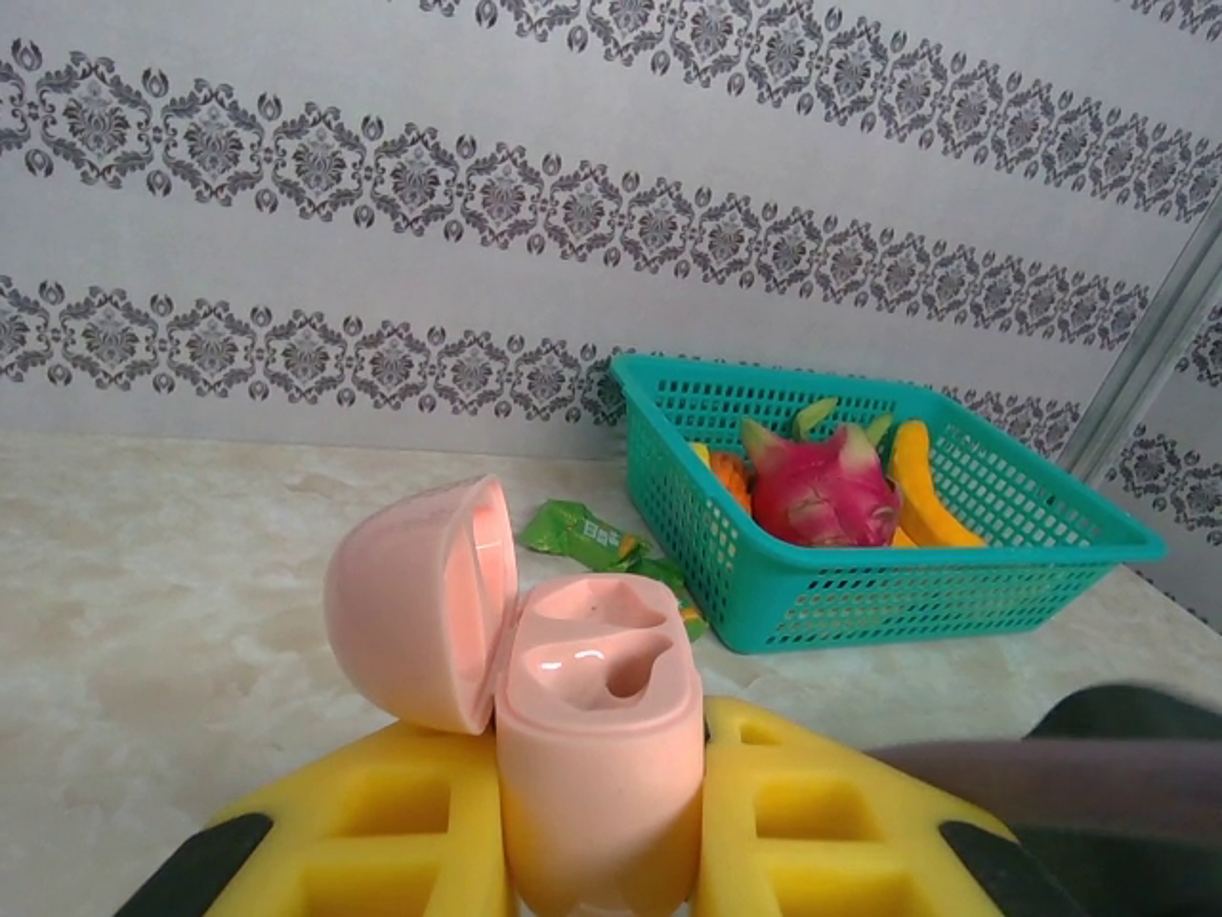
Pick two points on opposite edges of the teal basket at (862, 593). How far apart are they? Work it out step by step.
Real size: about 36.8 cm
Edges: (631, 496), (1162, 555)
Size in the image = sqrt((1162 - 631)^2 + (555 - 496)^2) = 534 px
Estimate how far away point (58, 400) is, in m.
0.494
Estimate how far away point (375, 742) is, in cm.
7.7
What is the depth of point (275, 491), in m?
0.504
